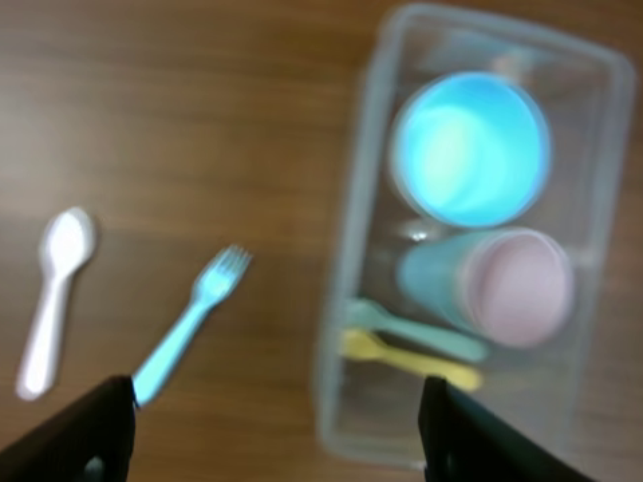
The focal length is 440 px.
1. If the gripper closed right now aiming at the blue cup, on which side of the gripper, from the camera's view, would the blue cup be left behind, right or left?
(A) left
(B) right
(B)
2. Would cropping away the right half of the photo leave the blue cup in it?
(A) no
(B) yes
(A)
